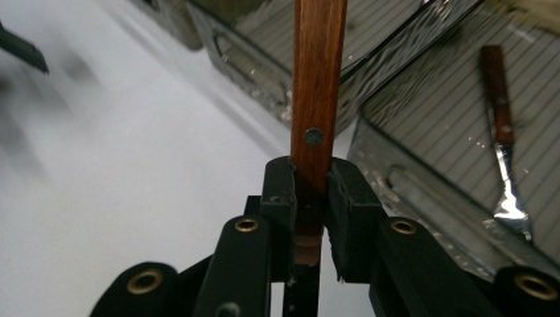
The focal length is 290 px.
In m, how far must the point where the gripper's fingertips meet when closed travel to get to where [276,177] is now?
0.04

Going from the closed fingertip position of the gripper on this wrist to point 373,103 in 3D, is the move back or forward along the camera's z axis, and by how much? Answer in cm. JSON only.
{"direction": "forward", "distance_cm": 5.7}

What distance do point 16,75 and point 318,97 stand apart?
0.39 m

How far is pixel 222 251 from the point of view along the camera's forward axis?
57 mm

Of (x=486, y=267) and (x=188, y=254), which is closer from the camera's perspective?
(x=486, y=267)

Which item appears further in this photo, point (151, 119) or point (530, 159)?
point (151, 119)

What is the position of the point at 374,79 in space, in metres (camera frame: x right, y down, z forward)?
(0.070, -0.058, 0.211)

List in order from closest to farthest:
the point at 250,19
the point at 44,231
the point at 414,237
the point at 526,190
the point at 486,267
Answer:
the point at 414,237, the point at 486,267, the point at 526,190, the point at 44,231, the point at 250,19

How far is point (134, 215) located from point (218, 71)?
15.3cm

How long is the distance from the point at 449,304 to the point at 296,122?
5.2 centimetres

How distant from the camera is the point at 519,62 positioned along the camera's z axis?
0.26 m

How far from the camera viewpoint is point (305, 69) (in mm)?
74

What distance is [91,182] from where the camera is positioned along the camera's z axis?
0.24 meters

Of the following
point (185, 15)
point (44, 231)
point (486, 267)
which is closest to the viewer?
point (486, 267)

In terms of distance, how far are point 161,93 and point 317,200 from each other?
0.803 ft

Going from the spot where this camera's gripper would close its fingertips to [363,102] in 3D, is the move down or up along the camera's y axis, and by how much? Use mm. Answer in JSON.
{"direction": "up", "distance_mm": 38}

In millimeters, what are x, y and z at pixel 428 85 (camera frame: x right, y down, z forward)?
(130, -64, 250)

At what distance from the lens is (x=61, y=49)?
1.059ft

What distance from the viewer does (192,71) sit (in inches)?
11.29

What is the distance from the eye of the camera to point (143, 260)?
0.21m

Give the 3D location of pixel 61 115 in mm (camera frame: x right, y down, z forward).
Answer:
(-215, -42, 281)

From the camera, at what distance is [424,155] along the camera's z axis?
22.4 centimetres

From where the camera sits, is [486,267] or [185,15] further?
[185,15]

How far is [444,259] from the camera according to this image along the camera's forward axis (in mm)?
55

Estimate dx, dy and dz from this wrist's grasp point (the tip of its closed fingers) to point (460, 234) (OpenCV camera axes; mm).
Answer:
(91, 36, 46)

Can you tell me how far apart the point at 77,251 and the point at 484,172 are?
12.46 inches

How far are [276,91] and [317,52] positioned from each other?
14.3 cm
